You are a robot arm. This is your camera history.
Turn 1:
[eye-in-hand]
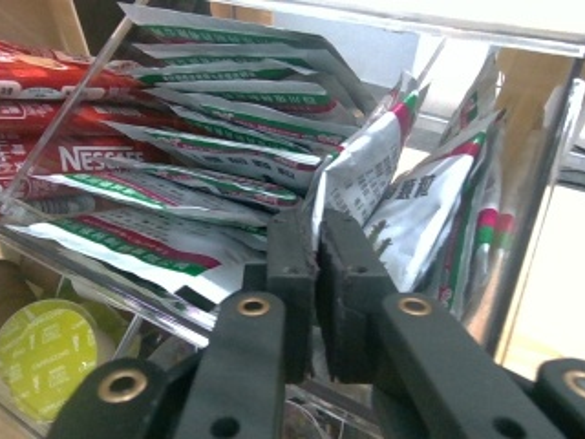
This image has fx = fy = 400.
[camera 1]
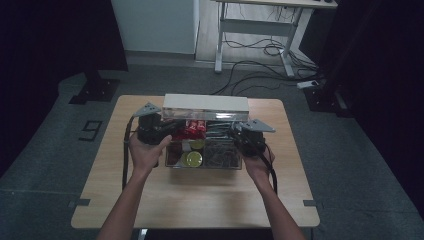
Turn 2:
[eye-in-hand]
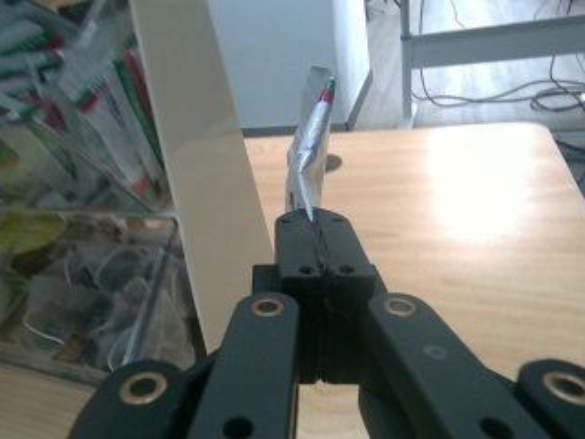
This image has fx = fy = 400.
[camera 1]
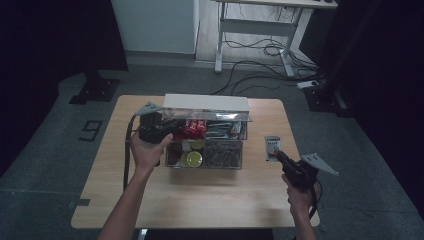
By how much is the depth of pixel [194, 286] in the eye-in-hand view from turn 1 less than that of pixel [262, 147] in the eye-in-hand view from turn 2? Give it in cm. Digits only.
46.7

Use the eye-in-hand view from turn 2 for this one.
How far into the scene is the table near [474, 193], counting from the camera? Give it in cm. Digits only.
39.1

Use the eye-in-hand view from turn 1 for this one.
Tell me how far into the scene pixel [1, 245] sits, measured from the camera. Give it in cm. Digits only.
24.7

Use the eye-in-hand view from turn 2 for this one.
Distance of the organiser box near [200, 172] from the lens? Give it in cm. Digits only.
22.9

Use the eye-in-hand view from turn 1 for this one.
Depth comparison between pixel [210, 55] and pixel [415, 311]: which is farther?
pixel [210, 55]

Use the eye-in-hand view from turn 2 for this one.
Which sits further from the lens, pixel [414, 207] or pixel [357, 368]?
pixel [414, 207]

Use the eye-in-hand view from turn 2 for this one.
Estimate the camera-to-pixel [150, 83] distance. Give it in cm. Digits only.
18.6

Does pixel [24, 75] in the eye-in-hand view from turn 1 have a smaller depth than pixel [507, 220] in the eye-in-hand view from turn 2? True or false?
true

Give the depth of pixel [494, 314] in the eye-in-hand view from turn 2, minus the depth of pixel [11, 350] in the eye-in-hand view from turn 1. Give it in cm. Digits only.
7.9

